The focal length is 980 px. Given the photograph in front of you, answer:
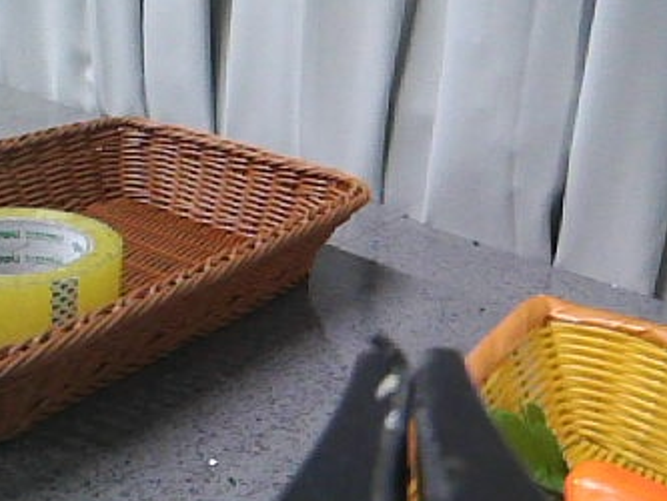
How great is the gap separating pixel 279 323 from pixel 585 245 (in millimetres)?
248

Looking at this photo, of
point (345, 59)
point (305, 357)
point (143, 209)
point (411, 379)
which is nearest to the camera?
point (411, 379)

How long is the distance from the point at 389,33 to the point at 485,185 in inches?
5.87

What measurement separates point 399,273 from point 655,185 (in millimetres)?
193

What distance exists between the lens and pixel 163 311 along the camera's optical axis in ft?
1.672

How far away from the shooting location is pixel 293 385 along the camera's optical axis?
55.2 centimetres

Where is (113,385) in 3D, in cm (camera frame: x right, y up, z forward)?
(-11.4, -7.0, 53.6)

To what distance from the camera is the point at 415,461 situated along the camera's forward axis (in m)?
0.095

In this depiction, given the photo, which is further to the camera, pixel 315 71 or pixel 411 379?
pixel 315 71

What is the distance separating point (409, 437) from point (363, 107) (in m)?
0.725

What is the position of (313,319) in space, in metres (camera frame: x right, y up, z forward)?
(-0.012, -0.043, 0.625)

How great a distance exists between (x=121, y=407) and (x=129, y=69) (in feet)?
1.650

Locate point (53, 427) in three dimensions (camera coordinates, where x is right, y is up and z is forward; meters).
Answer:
(-0.134, -0.084, 0.498)

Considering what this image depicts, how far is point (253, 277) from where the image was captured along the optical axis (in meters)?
0.581

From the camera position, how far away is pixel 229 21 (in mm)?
876

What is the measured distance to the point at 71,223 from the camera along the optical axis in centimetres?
56.8

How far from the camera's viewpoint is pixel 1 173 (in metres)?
0.677

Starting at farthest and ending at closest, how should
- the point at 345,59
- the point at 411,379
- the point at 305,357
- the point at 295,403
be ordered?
the point at 345,59
the point at 305,357
the point at 295,403
the point at 411,379

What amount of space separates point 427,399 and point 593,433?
433mm

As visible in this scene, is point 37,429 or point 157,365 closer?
point 37,429

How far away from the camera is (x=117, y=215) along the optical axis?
2.380ft

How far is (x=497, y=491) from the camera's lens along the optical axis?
82 mm

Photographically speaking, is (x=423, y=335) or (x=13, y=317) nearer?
(x=13, y=317)
